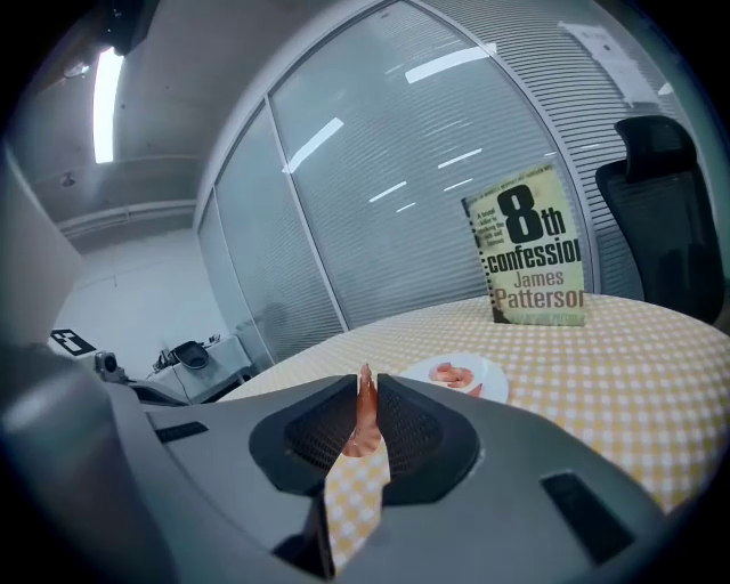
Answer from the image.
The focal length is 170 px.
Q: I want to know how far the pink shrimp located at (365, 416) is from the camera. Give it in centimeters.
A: 10.0
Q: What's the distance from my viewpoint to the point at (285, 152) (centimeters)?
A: 75.9
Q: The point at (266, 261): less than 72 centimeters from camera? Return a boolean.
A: false
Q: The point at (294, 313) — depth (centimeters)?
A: 105.4
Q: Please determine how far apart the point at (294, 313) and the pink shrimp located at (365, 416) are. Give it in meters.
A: 1.059
